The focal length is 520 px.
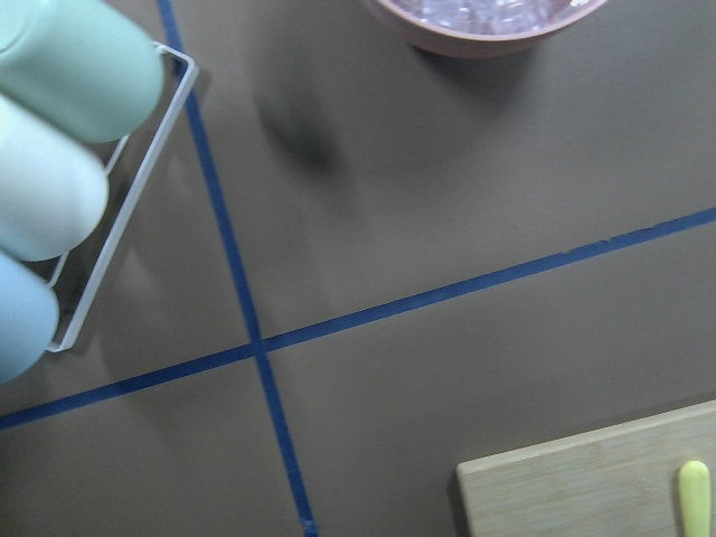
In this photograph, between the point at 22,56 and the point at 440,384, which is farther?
the point at 440,384

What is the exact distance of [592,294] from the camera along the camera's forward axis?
0.386 meters

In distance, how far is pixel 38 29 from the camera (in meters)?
0.243

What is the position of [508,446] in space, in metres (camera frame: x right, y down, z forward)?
(0.110, 0.129, 0.383)

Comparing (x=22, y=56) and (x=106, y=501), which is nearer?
(x=22, y=56)

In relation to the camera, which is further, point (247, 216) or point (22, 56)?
point (247, 216)

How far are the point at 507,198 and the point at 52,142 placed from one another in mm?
293

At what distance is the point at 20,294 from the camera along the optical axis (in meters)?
0.277

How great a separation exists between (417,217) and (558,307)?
124mm

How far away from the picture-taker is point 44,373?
382 mm

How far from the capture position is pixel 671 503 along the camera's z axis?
1.202 ft

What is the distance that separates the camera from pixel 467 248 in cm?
38.5

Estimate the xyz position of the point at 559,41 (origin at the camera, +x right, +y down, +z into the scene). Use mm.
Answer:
(150, -171, 387)

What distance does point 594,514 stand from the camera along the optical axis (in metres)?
0.367

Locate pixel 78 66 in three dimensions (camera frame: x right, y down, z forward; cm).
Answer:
(-14.1, -10.4, 26.2)

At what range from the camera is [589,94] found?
387mm

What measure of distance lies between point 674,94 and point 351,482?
37.5 centimetres

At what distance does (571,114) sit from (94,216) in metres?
0.332

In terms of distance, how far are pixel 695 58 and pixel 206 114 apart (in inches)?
14.47

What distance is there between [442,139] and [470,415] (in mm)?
205

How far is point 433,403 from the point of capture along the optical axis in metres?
0.383
